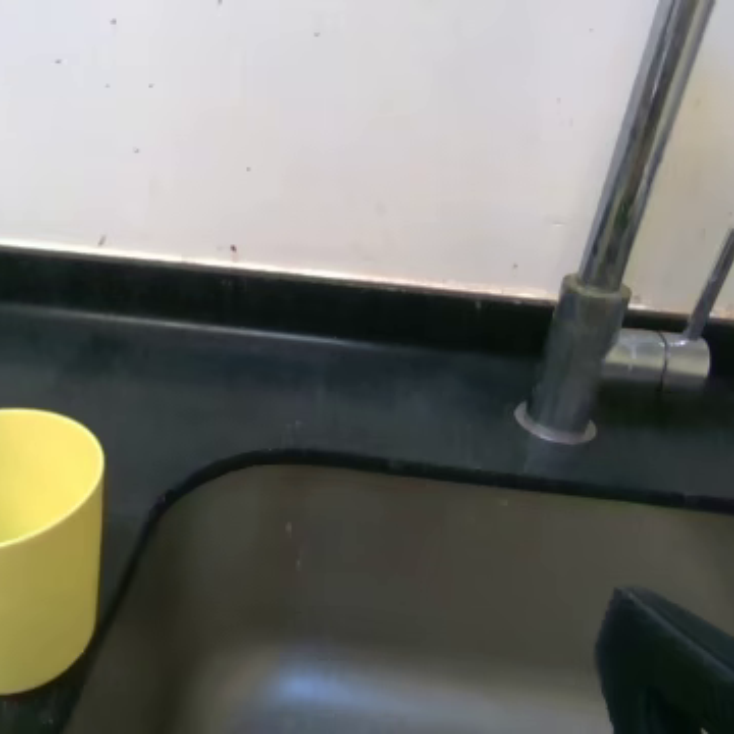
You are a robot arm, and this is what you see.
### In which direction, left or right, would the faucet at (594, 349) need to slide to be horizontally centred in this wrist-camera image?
Left.

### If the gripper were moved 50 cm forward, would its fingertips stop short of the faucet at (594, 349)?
No.

